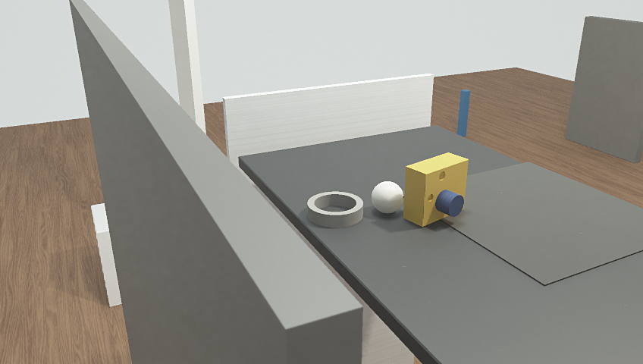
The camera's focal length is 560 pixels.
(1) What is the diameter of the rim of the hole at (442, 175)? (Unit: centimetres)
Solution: 1.6 cm
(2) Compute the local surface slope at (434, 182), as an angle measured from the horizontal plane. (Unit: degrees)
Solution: 89 degrees
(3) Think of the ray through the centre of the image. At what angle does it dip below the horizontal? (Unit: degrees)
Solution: 23 degrees
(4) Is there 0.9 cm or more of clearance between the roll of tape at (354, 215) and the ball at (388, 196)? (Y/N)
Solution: Y
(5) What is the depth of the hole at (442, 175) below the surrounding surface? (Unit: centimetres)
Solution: 0.4 cm
